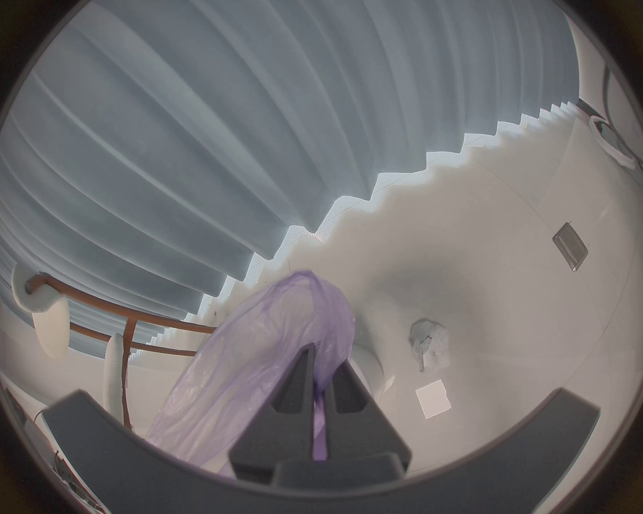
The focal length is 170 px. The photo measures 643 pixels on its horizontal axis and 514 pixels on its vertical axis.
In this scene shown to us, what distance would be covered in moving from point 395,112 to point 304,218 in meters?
0.424

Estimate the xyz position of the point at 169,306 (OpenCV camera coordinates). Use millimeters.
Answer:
(-658, 210, 593)

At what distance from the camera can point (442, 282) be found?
0.357m

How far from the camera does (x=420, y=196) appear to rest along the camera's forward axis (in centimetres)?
47.4

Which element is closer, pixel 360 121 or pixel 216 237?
pixel 360 121

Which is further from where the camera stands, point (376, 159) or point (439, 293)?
point (376, 159)

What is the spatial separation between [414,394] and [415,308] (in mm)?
192

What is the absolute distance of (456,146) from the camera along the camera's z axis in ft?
1.521

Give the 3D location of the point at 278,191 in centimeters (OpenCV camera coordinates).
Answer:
(-11.7, -18.5, 45.9)

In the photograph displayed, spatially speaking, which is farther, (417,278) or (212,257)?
(212,257)

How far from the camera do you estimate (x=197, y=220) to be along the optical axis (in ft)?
1.436

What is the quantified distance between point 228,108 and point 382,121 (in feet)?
1.213

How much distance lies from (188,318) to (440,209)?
3.798 ft

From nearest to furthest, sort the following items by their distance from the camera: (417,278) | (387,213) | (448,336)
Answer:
(448,336), (417,278), (387,213)

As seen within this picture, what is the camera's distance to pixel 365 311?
1.354 ft

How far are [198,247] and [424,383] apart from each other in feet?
2.333

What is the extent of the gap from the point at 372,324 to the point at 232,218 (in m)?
0.477

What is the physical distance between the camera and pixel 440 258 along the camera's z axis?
0.382m

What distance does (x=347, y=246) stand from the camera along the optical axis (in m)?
0.515

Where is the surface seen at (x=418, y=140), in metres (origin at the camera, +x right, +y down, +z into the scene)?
(0.303, -0.366, 0.432)

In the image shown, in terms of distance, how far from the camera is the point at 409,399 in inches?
10.90

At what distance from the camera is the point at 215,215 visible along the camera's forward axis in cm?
42.8

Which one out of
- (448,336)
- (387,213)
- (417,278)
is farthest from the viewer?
(387,213)
